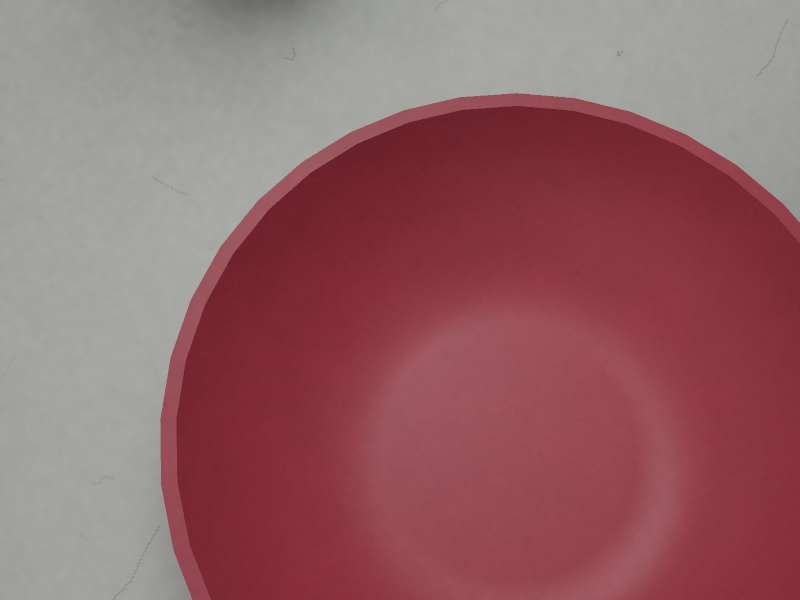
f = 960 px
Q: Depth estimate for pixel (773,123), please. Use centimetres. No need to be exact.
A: 24 centimetres
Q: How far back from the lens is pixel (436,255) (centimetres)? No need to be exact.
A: 22 centimetres
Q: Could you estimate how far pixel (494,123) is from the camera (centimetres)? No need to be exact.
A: 20 centimetres
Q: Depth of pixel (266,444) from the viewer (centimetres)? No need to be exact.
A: 20 centimetres
